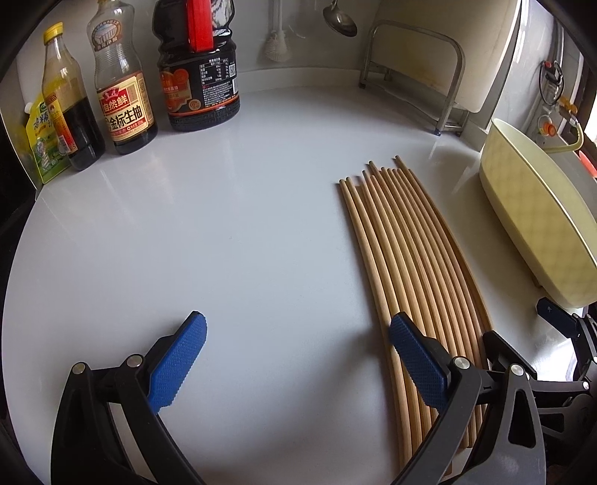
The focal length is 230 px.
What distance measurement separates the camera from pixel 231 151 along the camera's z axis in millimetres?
211

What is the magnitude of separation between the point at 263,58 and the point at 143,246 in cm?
36.4

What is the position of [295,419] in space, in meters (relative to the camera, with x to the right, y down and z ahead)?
(-0.002, 0.085, 0.092)

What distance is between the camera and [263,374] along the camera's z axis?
0.10 m

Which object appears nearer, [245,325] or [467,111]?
[245,325]

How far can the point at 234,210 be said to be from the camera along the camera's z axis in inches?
6.50

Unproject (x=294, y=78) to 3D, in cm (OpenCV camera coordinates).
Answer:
(-0.8, -31.5, 33.7)

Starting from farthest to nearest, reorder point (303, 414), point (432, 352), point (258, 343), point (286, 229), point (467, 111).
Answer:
1. point (467, 111)
2. point (286, 229)
3. point (258, 343)
4. point (303, 414)
5. point (432, 352)

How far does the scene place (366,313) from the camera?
12.6 cm

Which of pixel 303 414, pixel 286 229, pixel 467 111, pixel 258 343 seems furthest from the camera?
pixel 467 111

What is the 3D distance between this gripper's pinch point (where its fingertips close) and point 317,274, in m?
0.03

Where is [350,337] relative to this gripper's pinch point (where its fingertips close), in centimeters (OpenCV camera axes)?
(2.9, 1.4, -1.3)

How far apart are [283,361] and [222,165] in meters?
0.17

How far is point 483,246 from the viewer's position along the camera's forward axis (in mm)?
160

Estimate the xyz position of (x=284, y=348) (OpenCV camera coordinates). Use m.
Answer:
(-0.008, 0.052, 0.113)

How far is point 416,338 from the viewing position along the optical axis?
0.273 ft

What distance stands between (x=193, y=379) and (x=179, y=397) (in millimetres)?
15

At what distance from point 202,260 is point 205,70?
0.21 m

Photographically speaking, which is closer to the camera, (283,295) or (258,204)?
(283,295)

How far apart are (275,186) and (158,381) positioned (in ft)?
0.52

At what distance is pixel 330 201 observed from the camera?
0.573 ft

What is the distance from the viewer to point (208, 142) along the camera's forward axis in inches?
8.76

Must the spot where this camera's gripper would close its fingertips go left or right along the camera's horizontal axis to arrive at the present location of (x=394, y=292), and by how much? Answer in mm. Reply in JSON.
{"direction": "right", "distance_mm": 60}

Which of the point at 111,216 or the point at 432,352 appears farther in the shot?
the point at 111,216

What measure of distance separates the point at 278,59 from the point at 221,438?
470mm

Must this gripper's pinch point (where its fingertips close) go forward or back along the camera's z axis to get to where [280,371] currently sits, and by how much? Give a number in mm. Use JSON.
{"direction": "back", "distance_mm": 25}

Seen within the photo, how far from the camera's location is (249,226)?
0.16 meters
